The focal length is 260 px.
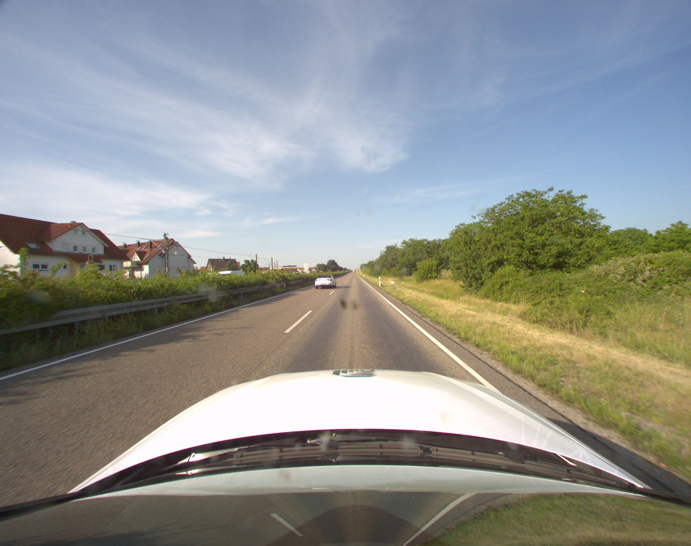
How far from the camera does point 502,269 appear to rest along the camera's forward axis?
20114 millimetres

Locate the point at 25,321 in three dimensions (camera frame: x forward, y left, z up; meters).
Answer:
(4.88, 6.14, -0.92)

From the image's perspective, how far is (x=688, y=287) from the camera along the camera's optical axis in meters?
12.6

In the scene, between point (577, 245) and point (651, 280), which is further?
point (577, 245)

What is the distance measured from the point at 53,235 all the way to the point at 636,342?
57.7 meters

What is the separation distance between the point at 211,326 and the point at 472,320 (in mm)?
7931

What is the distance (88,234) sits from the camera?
4061 centimetres

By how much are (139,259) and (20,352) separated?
66.0m

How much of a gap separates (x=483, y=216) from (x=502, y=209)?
2145 millimetres

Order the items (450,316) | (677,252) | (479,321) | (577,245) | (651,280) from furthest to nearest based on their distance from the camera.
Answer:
1. (577,245)
2. (677,252)
3. (651,280)
4. (450,316)
5. (479,321)

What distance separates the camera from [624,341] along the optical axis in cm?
651

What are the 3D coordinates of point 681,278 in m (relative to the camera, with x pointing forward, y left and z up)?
(13.49, -17.28, -0.36)

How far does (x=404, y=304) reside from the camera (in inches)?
492

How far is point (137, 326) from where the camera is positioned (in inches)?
287

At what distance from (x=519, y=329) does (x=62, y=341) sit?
10.8 m

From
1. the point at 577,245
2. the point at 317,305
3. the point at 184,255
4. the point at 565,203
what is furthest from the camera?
the point at 184,255

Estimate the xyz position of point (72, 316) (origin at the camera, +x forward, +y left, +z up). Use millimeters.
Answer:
(6055, 6513, -1041)

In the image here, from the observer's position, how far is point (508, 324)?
295 inches

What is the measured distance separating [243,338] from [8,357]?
13.3 feet

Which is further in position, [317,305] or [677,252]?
[677,252]

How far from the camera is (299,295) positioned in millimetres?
18253

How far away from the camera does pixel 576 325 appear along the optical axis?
7.97 meters

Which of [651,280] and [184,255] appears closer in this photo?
[651,280]
